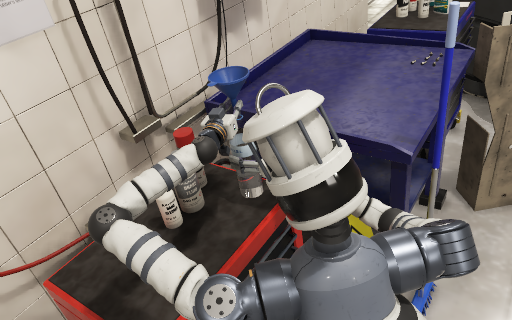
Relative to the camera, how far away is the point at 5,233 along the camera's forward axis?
49.69 inches

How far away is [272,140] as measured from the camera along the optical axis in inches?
23.76

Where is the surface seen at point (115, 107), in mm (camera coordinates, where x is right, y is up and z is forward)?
(-518, 194, 1491)

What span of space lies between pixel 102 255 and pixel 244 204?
45.0 cm

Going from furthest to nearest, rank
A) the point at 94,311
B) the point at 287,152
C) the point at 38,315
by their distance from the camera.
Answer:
1. the point at 38,315
2. the point at 94,311
3. the point at 287,152

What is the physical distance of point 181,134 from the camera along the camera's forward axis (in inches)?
50.38

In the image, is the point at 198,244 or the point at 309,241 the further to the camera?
the point at 198,244

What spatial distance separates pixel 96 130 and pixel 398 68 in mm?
1333

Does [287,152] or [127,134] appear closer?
[287,152]

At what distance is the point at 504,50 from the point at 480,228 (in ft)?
3.043

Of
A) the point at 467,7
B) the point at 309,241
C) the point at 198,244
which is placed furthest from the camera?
the point at 467,7

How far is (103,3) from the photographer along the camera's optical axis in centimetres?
136.2

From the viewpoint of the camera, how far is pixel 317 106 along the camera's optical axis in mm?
602

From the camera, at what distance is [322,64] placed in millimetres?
2037

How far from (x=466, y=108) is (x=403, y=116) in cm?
191.7

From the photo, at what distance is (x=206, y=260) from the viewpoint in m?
1.117

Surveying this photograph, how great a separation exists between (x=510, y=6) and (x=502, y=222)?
1474 millimetres

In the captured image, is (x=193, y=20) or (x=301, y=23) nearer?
(x=193, y=20)

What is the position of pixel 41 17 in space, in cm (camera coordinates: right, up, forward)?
(-64.1, 42.6, 120.8)

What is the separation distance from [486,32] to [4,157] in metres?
1.873

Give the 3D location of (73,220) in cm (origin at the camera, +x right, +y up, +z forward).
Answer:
(-65.4, -21.7, 144.9)

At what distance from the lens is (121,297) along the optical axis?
105.7cm

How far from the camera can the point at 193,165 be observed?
3.044 feet
